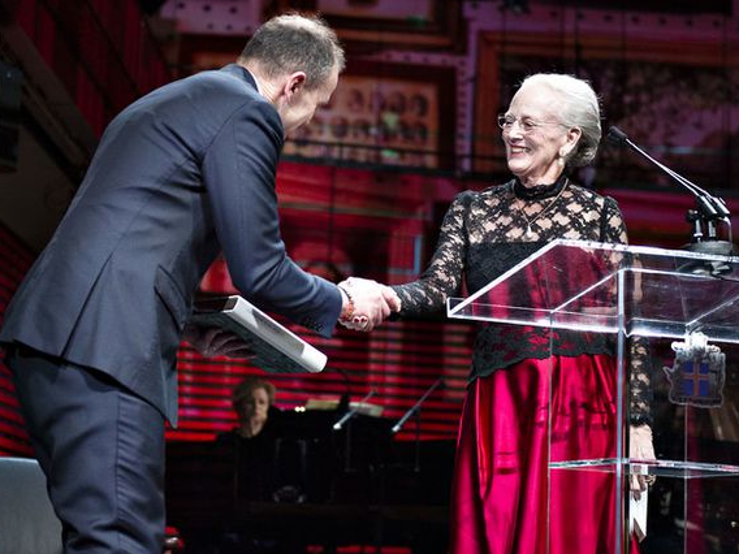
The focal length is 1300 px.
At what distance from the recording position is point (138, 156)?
6.91ft

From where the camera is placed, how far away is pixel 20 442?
8.64m

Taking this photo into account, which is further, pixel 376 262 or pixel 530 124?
pixel 376 262

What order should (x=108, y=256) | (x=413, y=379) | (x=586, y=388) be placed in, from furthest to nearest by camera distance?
(x=413, y=379), (x=586, y=388), (x=108, y=256)

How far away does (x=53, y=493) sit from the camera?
1999 mm

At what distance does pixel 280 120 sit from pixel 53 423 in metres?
0.63

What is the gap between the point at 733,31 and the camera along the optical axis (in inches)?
411

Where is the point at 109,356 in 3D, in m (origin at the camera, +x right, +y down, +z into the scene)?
(-0.40, 0.12, 2.00)

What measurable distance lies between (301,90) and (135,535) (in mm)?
863

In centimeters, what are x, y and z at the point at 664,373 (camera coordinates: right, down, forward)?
(53, 17, 235)

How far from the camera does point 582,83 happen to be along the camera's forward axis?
3.13 meters

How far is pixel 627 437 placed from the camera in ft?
7.37

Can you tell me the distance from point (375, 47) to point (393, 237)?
1.62m

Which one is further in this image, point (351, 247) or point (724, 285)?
point (351, 247)

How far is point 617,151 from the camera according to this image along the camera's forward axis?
984 centimetres

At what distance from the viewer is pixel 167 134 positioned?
2.12m

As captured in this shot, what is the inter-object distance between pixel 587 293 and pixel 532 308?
0.70 ft

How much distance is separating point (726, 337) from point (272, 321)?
842 mm

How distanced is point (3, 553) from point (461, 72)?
22.0ft

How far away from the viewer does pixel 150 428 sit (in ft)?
6.67

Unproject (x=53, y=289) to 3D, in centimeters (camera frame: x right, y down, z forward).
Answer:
(-49, 2, 205)

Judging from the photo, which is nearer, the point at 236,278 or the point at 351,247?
the point at 236,278

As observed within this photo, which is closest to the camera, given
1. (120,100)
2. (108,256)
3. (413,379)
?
(108,256)
